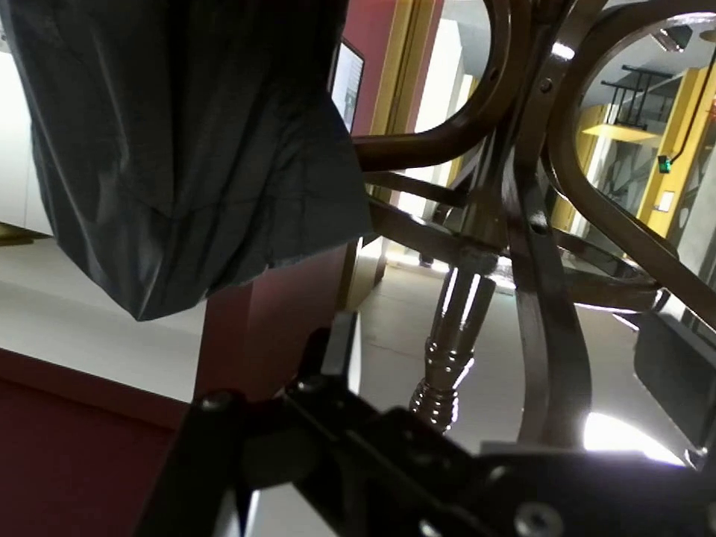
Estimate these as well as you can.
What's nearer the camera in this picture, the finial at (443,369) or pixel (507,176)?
Pixel (507,176)

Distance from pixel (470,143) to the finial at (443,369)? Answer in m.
Approximately 0.19 m

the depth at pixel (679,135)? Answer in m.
Approximately 4.96 m

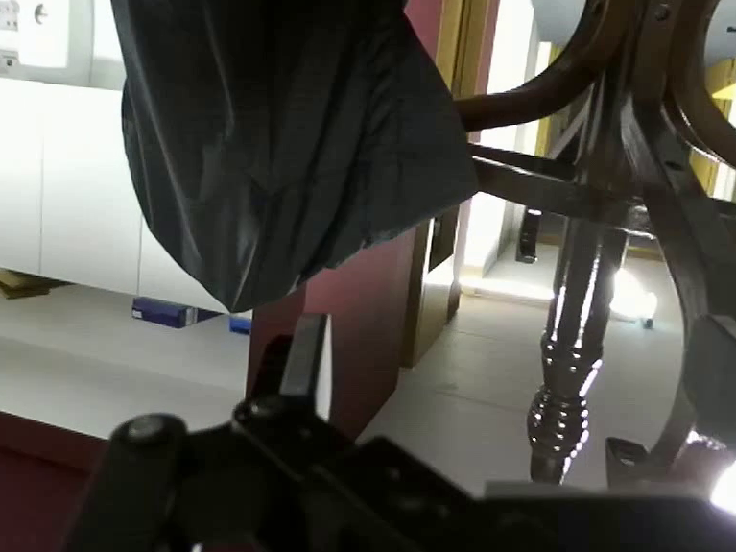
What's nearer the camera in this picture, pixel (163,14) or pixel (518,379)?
Pixel (163,14)

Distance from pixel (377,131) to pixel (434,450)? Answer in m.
Approximately 2.62 m

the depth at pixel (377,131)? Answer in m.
Approximately 0.32 m

